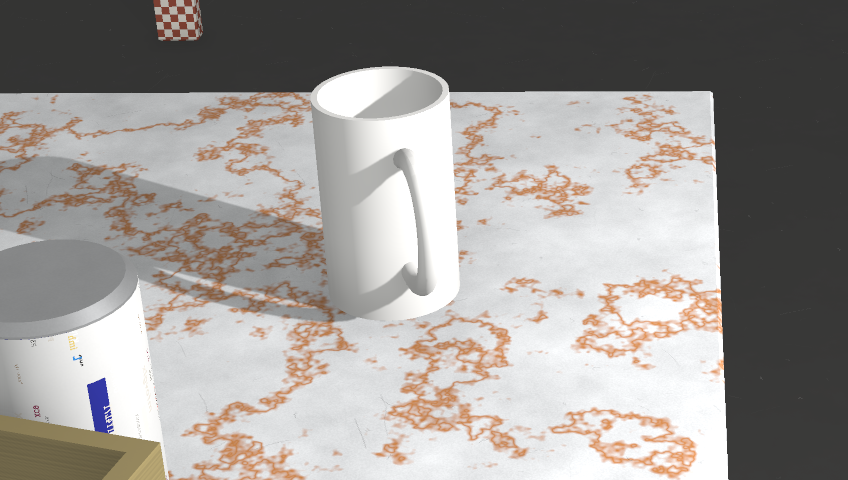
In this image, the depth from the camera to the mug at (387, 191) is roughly 812 mm.
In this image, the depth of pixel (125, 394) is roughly 669 mm.
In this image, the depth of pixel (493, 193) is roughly 962 mm.
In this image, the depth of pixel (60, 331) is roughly 641 mm.
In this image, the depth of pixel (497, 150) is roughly 1012 mm.
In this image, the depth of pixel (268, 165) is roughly 1012 mm.
